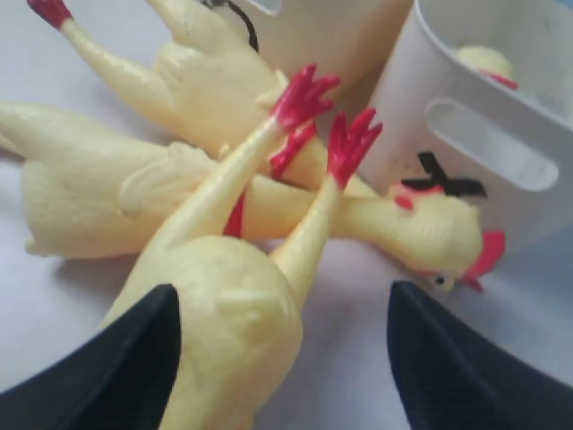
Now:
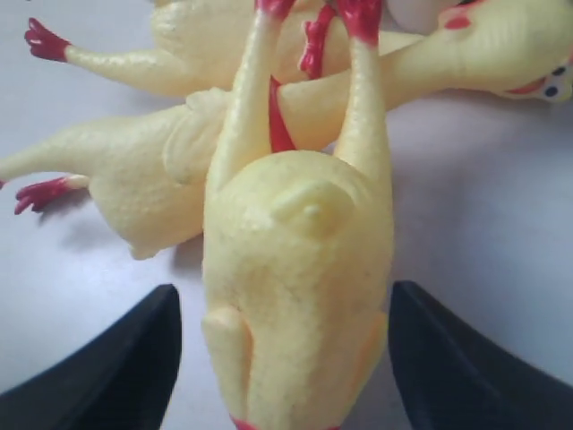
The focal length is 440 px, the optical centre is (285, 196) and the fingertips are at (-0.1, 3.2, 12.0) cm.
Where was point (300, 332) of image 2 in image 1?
[184, 412]
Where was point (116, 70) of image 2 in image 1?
[106, 68]
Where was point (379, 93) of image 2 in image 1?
[328, 226]
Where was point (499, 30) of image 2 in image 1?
[430, 225]
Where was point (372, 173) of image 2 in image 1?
[298, 290]
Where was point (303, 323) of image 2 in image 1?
[194, 407]
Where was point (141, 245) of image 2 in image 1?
[45, 244]
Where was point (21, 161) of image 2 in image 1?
out of view
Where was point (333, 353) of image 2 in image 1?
out of view
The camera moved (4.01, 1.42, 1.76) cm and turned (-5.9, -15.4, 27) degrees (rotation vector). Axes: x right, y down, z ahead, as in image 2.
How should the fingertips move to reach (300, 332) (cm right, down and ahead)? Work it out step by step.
Same point in image 1: (184, 412)
Lens distortion: small
Corrected for the turn = (184, 412) rotated by (5.9, 15.4, -27) degrees = (395, 355)
Disparity in x = 395 - 300 = 95 px
Pixels from centre = 395 - 285 = 110 px
Depth = (focal length * move right - pixels from centre * move ahead) / disparity = (440 * 4.01 - 110 * 1.76) / 95 = (1764.4 - 193.6) / 95 = 1570.8 / 95 = 16.5 cm
Right of the camera = (x - centre x) * depth / focal length = (300 - 285) * 16.5 / 440 = 0.6 cm
Down from the camera = (y - centre y) * depth / focal length = (332 - 196) * 16.5 / 440 = 5.1 cm
From the fingertips = (right, down, depth) - fingertips = (0.6, 5.1, 16.5) - (-0.1, 3.2, 12.0) = (0.7, 1.9, 4.5) cm
Between the fingers? no
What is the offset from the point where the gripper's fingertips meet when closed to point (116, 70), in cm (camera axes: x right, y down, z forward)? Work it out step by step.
Same point in image 1: (106, 68)
Lens distortion: small
Corrected for the turn = (106, 68) rotated by (5.9, 15.4, -27) degrees = (181, 96)
Disparity in x = 181 - 116 = 65 px
Pixels from centre = 181 - 285 = -104 px
Depth = (focal length * move right - pixels from centre * move ahead) / disparity = (440 * 4.01 - (-104) * 1.76) / 65 = (1764.4 - (-183.04)) / 65 = 1947.44 / 65 = 30.0 cm
Right of the camera: about -11.4 cm
Down from the camera: about -8.5 cm
From the fingertips = (right, down, depth) - fingertips = (-11.4, -8.5, 30.0) - (-0.1, 3.2, 12.0) = (-11.3, -11.7, 18.0) cm
Between the fingers? no
